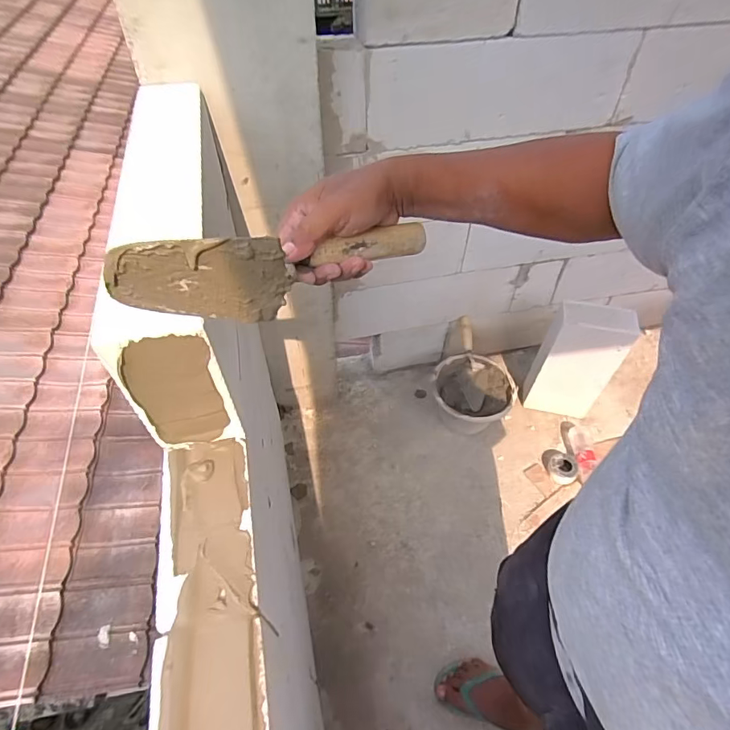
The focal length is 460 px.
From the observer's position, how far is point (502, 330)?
1.689 metres

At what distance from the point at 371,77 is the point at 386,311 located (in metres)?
0.662

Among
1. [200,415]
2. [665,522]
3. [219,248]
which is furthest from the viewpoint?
[200,415]

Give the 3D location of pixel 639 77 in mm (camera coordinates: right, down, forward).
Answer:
(640, -670, 1073)

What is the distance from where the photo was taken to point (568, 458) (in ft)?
4.648

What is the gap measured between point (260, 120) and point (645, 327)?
167.6 cm

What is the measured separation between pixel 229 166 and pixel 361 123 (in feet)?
1.003

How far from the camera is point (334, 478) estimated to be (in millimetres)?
1420

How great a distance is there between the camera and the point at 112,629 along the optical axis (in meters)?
2.144

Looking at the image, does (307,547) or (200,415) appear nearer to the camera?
(200,415)

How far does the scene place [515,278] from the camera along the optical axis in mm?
1474

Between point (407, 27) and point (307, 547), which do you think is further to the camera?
point (307, 547)

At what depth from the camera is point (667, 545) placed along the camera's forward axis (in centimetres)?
25.9

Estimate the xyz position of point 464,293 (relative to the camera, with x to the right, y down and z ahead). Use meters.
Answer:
(0.319, -0.229, 1.480)

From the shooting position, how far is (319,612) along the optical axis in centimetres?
117.6

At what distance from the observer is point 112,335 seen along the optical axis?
0.415 m

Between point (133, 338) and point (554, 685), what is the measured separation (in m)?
0.535

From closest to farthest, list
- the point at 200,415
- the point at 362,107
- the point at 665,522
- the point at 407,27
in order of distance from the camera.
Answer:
the point at 665,522 → the point at 200,415 → the point at 407,27 → the point at 362,107

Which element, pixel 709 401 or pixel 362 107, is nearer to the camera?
pixel 709 401

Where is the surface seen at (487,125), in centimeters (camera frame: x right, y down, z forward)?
(28.9, -56.3, 108.3)

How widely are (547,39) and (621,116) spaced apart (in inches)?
12.48

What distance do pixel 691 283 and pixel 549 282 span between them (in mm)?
1393

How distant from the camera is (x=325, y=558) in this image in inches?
50.02
